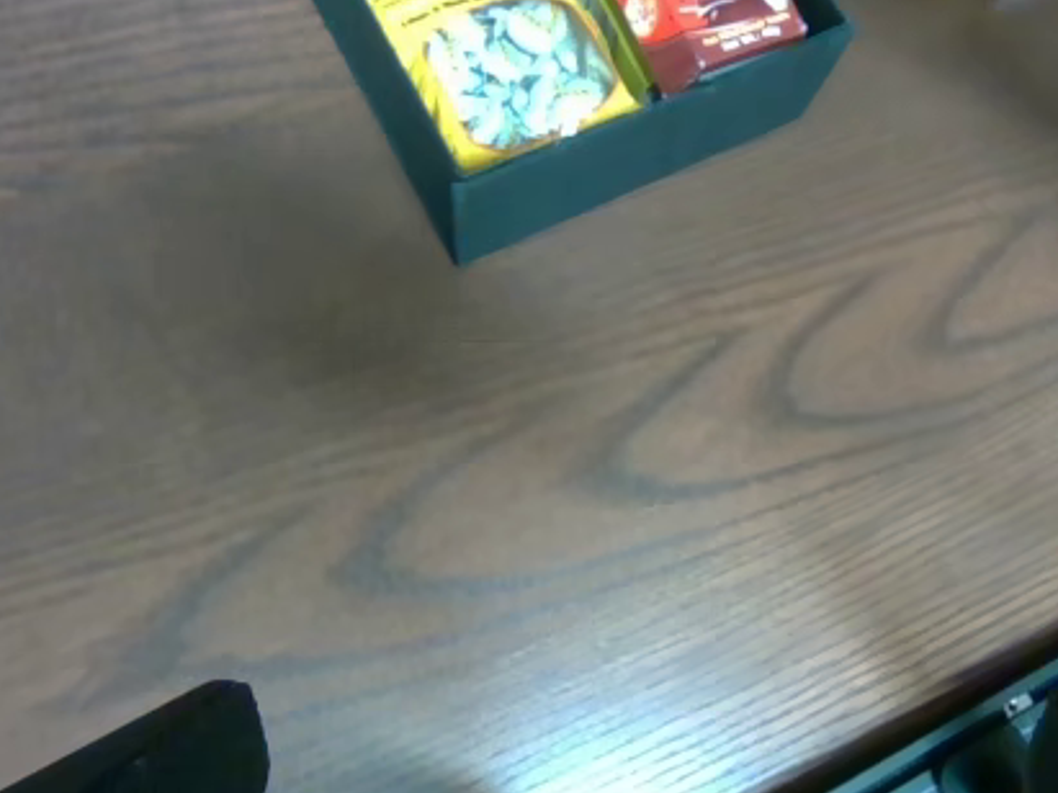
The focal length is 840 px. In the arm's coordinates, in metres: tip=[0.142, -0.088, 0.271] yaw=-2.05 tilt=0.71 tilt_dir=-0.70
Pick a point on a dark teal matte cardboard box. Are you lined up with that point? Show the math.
Dark teal matte cardboard box: pixel (492, 204)
Going straight down, the gripper lands at: (514, 658)
Offset right in the image: about -0.019 m
Offset up in the image: about 0.193 m
Image right, in the arm's axes = (cos(yaw), sin(yaw)) = (cos(-2.05), sin(-2.05)) = (-0.461, -0.887)
Image up, in the arm's axes = (-sin(yaw), cos(yaw)) = (0.887, -0.461)
Move = offset right * image right + offset up * image up = -0.019 * (-0.461, -0.887) + 0.193 * (0.887, -0.461) = (0.180, -0.072) m
Goal = tip + move = (0.142, -0.088) + (0.180, -0.072) = (0.322, -0.160) m
Distance to move = sqrt(0.180^2 + (-0.072)^2) = 0.194 m
Lined up (within 0.02 m)? 0.194 >= 0.02, so no
